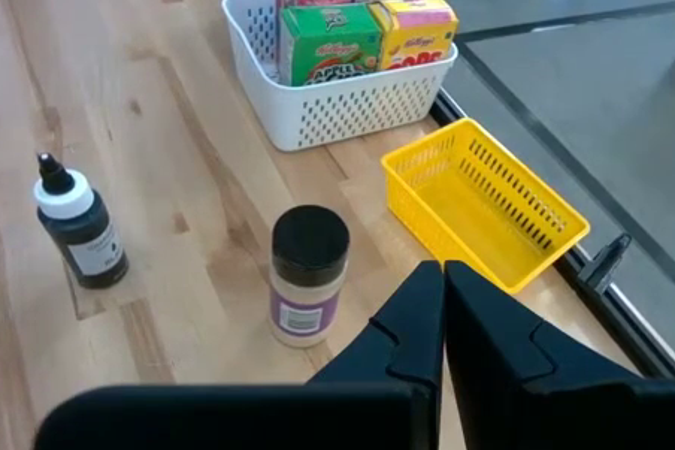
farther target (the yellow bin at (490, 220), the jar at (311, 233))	The yellow bin
